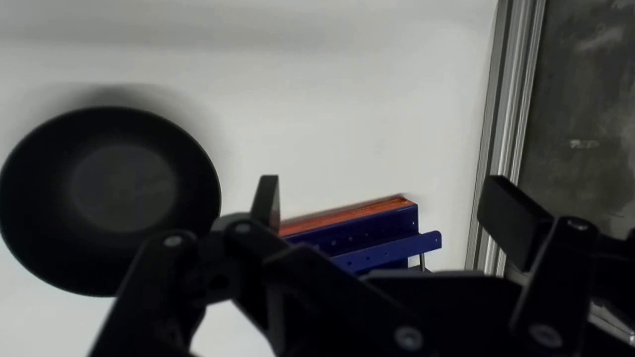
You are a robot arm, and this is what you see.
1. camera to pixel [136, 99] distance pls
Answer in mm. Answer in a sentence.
Its depth is about 380 millimeters.
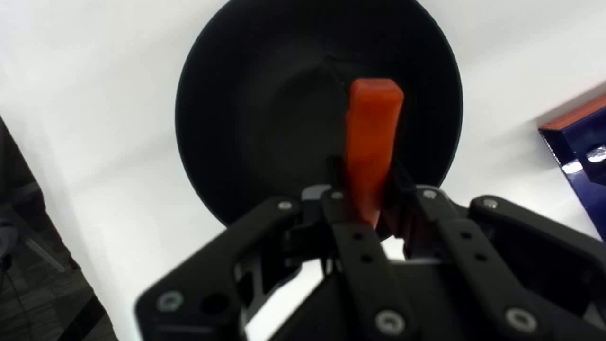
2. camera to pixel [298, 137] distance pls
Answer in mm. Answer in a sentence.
Its depth is about 293 millimeters.
